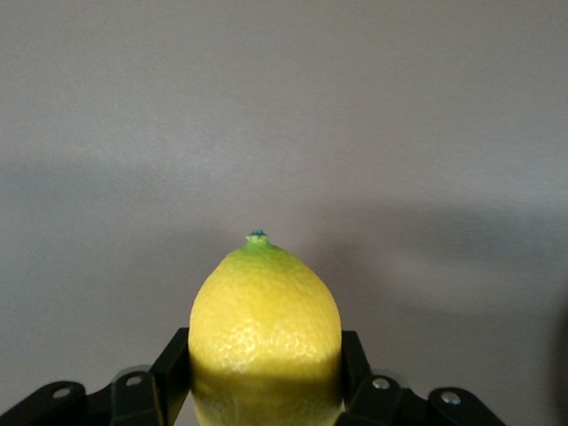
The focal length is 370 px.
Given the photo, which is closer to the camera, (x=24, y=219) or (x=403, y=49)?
(x=403, y=49)

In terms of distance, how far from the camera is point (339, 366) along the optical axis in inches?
5.38

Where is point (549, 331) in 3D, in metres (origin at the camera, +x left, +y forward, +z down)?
(-0.157, 0.209, 0.070)

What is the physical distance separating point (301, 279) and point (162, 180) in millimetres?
129

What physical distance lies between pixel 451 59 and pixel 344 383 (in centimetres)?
18.3

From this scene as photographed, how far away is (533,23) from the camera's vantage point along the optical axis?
0.201 m

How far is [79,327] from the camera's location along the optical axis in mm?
242

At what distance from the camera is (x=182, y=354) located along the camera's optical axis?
0.139 meters

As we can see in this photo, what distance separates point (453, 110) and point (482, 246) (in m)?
0.081

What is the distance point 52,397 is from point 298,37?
8.13 inches

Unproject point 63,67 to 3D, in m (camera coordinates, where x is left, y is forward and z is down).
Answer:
(0.139, 0.232, -0.092)

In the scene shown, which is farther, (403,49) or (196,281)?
(196,281)

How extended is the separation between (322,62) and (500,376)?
21.7cm

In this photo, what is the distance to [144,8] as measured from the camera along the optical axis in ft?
0.736

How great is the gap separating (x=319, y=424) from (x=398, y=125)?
0.532 ft

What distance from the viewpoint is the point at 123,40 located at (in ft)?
0.745

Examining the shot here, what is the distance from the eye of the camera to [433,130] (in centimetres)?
21.0

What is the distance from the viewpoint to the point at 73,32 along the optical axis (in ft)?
0.755

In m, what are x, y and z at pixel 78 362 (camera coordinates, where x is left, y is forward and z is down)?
(0.138, 0.243, 0.101)

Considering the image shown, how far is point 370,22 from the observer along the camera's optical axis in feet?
0.691
